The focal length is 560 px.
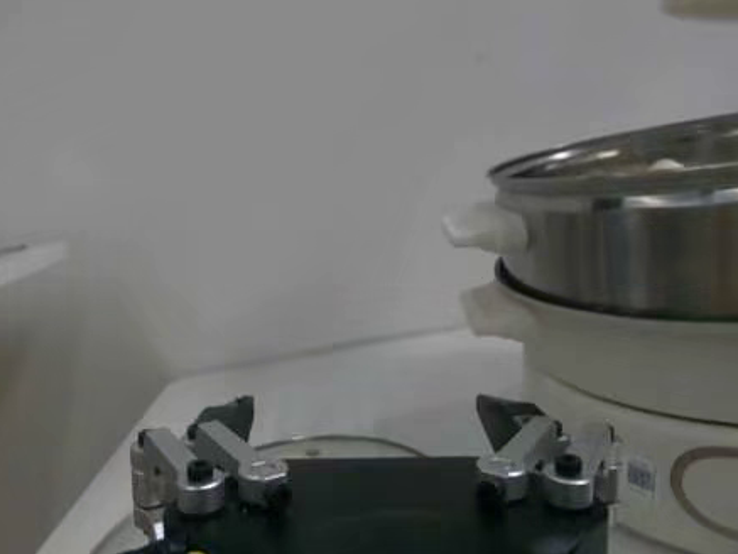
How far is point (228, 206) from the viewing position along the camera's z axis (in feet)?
2.30

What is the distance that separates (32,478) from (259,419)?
1.496ft

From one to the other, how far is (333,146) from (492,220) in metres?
0.38

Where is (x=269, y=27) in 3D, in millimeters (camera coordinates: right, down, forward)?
(-119, -295, 654)

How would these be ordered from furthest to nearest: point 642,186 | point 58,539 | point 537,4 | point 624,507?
1. point 537,4
2. point 58,539
3. point 624,507
4. point 642,186

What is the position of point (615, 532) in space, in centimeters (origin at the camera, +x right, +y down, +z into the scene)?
(14.8, 15.4, 34.4)

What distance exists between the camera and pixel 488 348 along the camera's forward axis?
0.66 m

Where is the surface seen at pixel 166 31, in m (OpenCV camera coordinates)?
(-0.244, -0.294, 0.652)

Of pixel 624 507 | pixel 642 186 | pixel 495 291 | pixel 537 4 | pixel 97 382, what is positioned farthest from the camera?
pixel 97 382

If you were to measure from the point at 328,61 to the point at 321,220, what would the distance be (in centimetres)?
19.0

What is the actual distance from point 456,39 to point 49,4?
0.49 metres

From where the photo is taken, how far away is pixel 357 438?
1.663 ft

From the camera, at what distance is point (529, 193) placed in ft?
1.07

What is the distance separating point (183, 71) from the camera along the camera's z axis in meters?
0.66

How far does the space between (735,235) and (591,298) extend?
74mm

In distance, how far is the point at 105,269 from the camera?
716mm

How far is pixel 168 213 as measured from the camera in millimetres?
701

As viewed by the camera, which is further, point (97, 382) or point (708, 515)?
point (97, 382)

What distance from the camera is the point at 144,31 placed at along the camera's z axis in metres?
0.65

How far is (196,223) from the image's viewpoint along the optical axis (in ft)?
2.31

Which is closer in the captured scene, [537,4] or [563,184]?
[563,184]

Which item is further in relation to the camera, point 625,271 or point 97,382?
point 97,382

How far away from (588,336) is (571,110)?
0.45 metres
